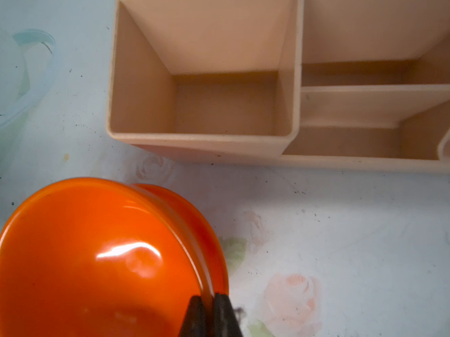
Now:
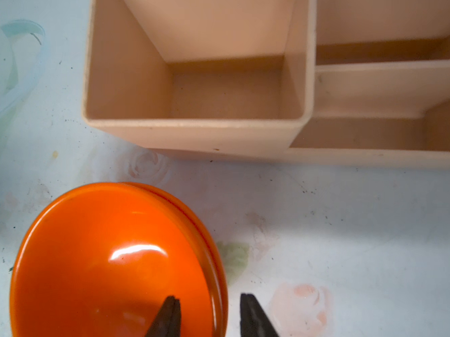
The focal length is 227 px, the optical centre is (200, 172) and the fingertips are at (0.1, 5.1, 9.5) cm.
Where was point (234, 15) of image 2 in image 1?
[234, 39]
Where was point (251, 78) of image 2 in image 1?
[249, 89]
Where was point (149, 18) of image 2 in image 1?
[159, 40]
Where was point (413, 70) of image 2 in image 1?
[384, 92]
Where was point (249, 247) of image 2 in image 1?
[246, 242]
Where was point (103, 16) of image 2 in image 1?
[123, 44]
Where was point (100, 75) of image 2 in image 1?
[121, 94]
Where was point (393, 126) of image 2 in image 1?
[373, 135]
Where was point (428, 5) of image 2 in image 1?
[398, 36]
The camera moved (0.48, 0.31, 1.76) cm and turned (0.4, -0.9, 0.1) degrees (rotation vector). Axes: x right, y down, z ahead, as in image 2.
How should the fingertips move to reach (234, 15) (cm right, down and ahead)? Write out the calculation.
Match in image 1: (234, 39)
Lens distortion: small
With the camera's turn undone = (234, 39) rotated by (-0.4, 0.9, -0.1) degrees = (237, 41)
Disparity in y = 41 - 15 = 26 px
Pixels from centre = 41 - 172 = -131 px
Depth = (focal length * move down - pixels from centre * move ahead) / disparity = (227 * 0.31 - (-131) * 1.76) / 26 = (70.37 - (-230.56)) / 26 = 300.93 / 26 = 11.6 cm
Right of the camera ≈ 1.7 cm
Down from the camera ≈ -7.5 cm
From the fingertips = (right, down, depth) - fingertips = (1.7, -7.5, 11.6) - (0.1, 5.1, 9.5) = (1.6, -12.6, 2.1) cm
Between the fingers? no
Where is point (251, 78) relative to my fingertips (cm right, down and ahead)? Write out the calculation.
Match in image 1: (249, 89)
Lens distortion: small
With the camera's turn undone = (249, 89) rotated by (-0.4, 0.9, -0.1) degrees = (252, 90)
Disparity in y = 90 - 78 = 12 px
Pixels from centre = 90 - 172 = -82 px
Depth = (focal length * move down - pixels from centre * move ahead) / disparity = (227 * 0.31 - (-82) * 1.76) / 12 = (70.37 - (-144.32)) / 12 = 214.69 / 12 = 17.9 cm
Right of the camera ≈ 4.0 cm
Down from the camera ≈ -6.9 cm
From the fingertips = (right, down, depth) - fingertips = (4.0, -6.9, 17.9) - (0.1, 5.1, 9.5) = (3.9, -12.0, 8.4) cm
Between the fingers? no
